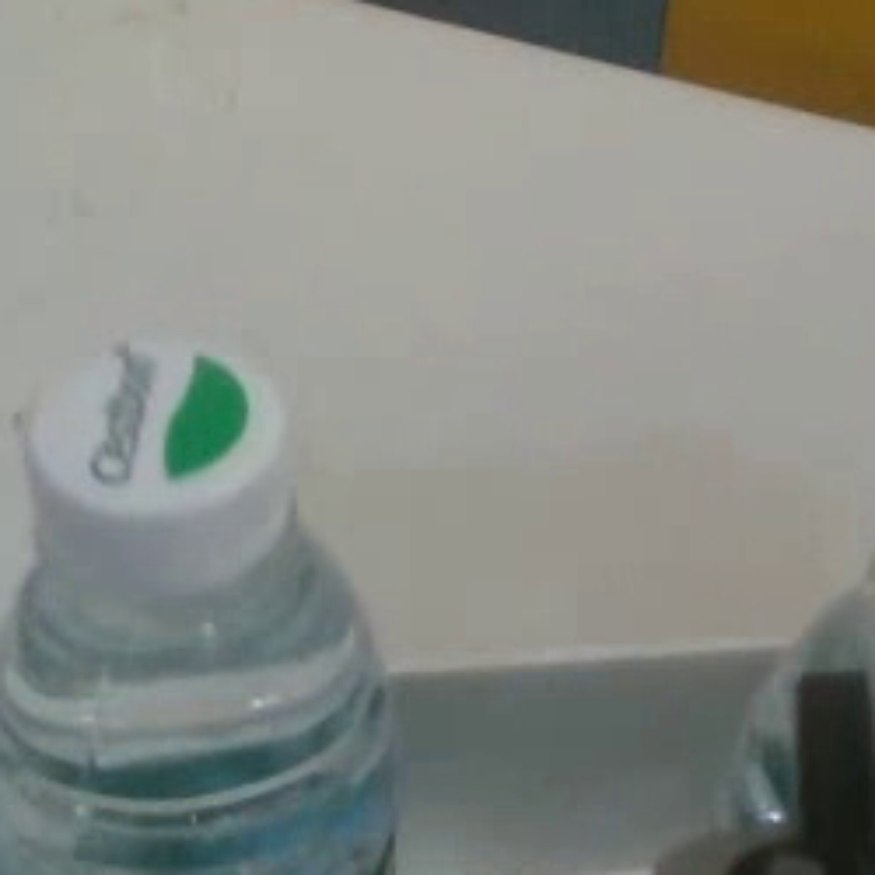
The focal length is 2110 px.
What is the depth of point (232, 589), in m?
0.277
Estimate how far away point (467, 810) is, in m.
0.417
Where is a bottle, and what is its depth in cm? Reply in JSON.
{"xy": [190, 736], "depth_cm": 28.7}
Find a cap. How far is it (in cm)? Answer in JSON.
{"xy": [159, 446], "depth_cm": 26.6}
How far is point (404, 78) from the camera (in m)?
0.617
